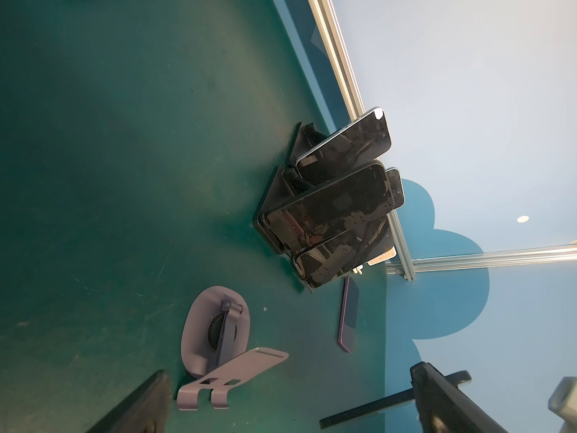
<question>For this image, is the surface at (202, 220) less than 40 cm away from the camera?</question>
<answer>Yep</answer>
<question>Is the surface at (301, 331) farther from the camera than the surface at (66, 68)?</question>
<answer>Yep</answer>
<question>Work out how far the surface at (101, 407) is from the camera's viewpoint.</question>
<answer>Approximately 14.8 cm</answer>
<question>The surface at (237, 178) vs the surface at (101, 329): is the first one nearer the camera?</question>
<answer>Nope</answer>
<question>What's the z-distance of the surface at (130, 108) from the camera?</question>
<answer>Approximately 20.1 cm</answer>
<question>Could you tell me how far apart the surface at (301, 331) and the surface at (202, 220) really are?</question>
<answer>Approximately 21.8 cm</answer>
